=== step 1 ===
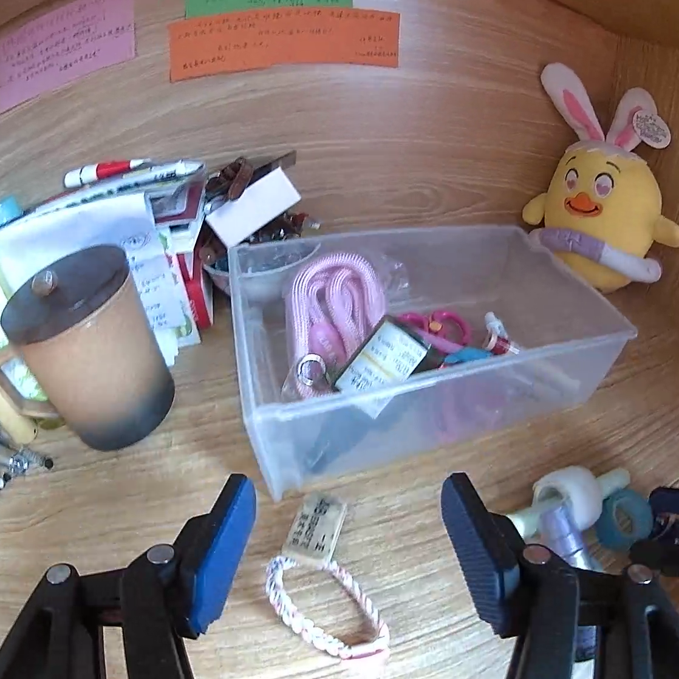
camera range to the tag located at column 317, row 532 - 7in
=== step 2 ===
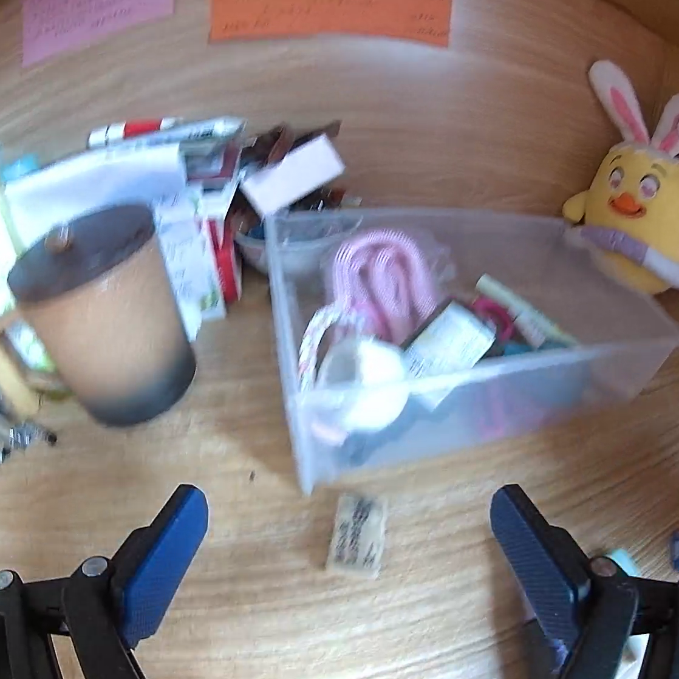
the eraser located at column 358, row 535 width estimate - 1in
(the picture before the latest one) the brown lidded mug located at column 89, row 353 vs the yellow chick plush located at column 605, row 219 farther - the yellow chick plush
